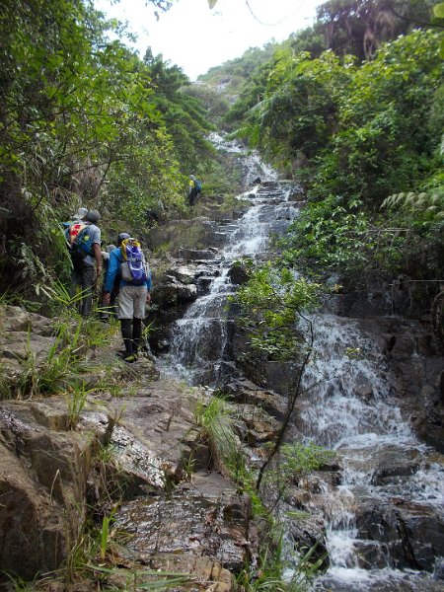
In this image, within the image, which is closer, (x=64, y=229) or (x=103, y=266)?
(x=64, y=229)

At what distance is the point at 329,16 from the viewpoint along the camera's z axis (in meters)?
17.7

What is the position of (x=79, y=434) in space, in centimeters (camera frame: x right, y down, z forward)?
(-91, 89, 259)

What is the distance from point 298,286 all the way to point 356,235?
6.28m

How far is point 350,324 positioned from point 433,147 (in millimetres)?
5325

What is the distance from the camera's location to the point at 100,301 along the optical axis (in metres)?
8.27

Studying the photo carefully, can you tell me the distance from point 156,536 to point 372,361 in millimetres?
6913

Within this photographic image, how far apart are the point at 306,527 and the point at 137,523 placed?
2372 millimetres

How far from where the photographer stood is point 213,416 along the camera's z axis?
417 centimetres

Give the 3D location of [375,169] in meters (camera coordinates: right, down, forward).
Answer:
(4.18, -3.45, 11.03)

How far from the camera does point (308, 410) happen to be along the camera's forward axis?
294 inches

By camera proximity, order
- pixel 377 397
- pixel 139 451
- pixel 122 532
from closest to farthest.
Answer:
pixel 122 532
pixel 139 451
pixel 377 397

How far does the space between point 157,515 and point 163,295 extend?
8.11 meters

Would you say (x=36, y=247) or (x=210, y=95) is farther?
(x=210, y=95)

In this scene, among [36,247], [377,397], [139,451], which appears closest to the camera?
[139,451]

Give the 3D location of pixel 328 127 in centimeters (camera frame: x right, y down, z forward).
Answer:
(354, -561, 1351)

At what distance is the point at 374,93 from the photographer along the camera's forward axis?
37.4 feet

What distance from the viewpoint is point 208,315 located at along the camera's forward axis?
1025 centimetres

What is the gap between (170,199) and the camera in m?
12.9

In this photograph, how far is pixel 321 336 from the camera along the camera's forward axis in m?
8.91

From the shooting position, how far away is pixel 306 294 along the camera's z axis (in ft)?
13.4

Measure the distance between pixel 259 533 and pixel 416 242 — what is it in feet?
23.7

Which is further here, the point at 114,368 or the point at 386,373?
the point at 386,373
